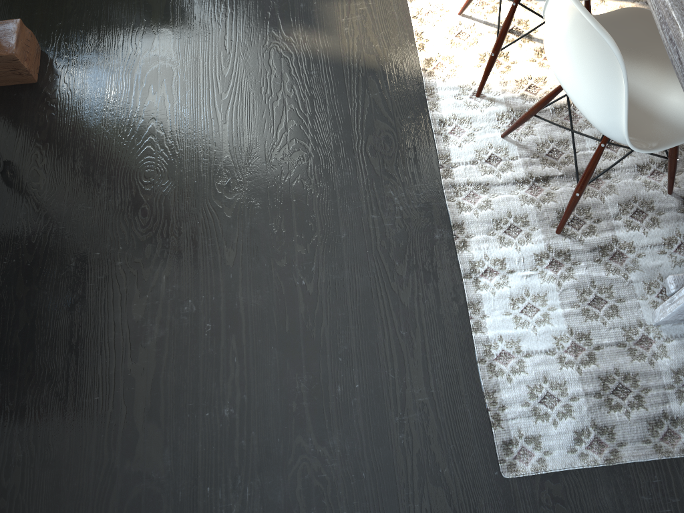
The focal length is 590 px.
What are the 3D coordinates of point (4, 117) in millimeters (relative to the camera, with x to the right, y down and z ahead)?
(-1243, -510, 2180)

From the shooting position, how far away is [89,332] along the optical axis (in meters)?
1.82

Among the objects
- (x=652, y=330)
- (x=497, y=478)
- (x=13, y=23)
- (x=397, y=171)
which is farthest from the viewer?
(x=13, y=23)

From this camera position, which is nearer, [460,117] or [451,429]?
[451,429]

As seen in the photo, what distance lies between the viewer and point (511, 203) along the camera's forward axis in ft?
6.22

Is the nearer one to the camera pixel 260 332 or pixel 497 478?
pixel 497 478

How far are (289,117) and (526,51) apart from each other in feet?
2.93

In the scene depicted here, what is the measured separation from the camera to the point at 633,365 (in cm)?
166

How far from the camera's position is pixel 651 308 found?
1729 millimetres

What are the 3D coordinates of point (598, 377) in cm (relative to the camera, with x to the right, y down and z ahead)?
(72, 34, 165)

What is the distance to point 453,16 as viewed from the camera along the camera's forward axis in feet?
7.33

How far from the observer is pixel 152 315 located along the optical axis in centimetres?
183

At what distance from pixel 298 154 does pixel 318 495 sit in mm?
1089

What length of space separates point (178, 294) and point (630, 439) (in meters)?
1.36

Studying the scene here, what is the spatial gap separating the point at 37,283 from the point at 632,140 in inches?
70.4

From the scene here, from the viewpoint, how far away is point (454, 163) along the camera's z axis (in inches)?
77.7

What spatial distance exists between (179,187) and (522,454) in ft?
4.45

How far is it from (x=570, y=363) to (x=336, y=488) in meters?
0.74

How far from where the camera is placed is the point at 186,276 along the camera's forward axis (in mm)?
1874

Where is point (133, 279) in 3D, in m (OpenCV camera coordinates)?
(-0.66, 0.07, 1.88)

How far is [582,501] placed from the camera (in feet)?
5.06

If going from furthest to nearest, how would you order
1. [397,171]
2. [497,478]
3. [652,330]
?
[397,171]
[652,330]
[497,478]

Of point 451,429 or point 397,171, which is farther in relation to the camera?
point 397,171
